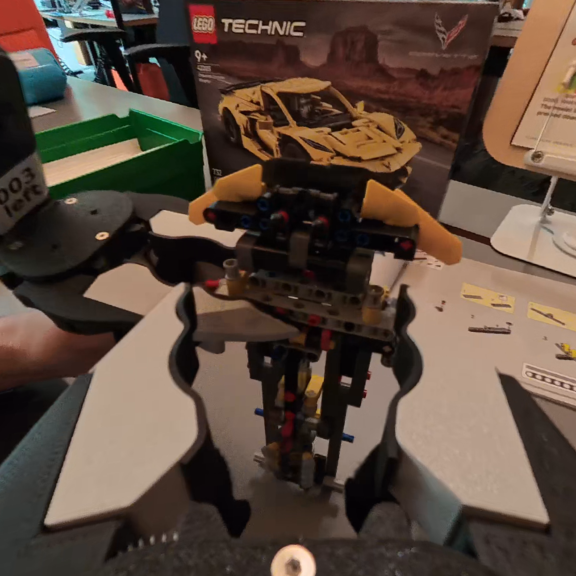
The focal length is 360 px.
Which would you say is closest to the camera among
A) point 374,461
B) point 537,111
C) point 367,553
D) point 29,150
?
point 367,553

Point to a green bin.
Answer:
[131,152]

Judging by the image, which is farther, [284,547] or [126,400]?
[126,400]

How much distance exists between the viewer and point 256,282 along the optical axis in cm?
17.1

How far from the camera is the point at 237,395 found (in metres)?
0.339

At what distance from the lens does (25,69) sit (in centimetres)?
105.7

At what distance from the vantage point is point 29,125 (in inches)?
7.19

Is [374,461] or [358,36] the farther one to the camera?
[358,36]

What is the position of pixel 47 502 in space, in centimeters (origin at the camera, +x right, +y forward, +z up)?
(-4.1, 6.0, -3.7)

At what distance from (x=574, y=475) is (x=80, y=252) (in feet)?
0.679

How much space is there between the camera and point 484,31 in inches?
15.27

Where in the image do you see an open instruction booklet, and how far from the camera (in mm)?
(567, 347), 364 mm

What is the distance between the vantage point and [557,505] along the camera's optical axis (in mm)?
56

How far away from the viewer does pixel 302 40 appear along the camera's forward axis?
1.544 ft

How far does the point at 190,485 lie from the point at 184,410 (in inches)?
0.61

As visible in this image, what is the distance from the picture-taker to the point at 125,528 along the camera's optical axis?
5.7 cm

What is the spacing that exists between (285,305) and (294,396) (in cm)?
5.8

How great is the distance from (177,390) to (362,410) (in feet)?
0.894

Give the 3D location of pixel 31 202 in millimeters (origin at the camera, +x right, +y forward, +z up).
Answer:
(-137, 204, 43)
